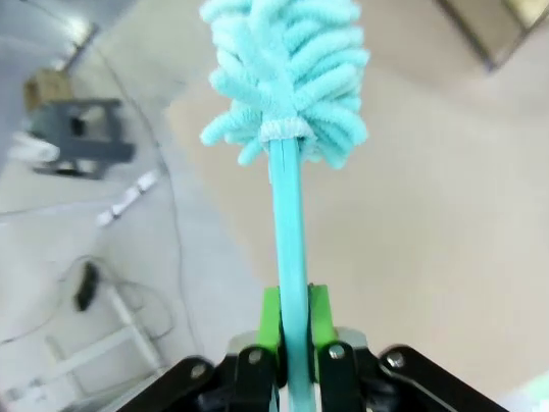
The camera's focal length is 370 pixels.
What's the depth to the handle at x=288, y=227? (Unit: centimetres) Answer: 12.0 cm
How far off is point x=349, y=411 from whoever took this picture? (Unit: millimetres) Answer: 78 mm
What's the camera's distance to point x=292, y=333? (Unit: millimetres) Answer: 122 mm
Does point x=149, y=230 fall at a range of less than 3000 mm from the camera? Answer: yes
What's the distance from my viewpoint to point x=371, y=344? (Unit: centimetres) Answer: 45.0 cm
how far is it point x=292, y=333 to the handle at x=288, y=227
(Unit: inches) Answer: 1.4 in
